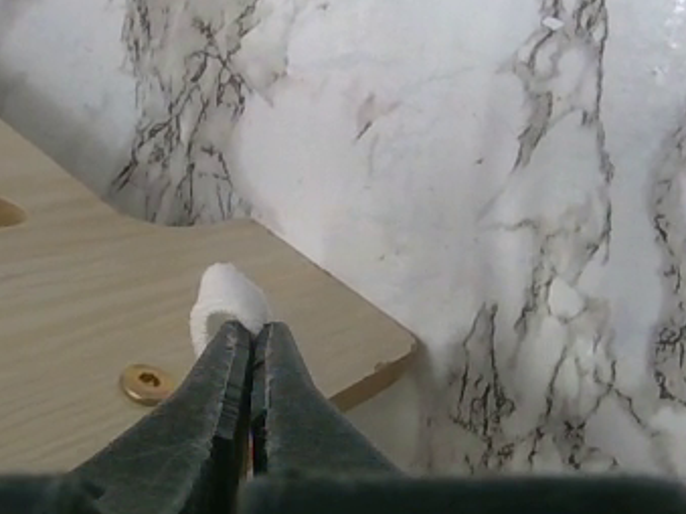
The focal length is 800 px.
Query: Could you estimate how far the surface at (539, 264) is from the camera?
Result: Looks like 22.2 centimetres.
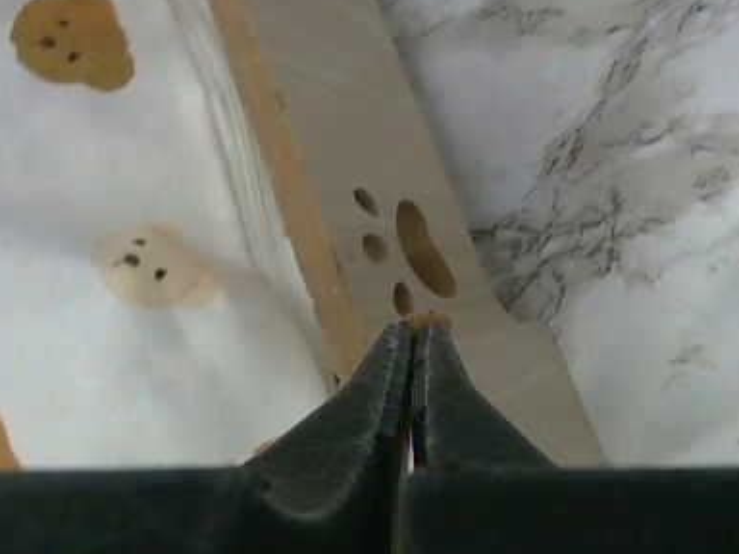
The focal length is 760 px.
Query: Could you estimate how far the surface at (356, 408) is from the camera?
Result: Looks like 9.9 centimetres.
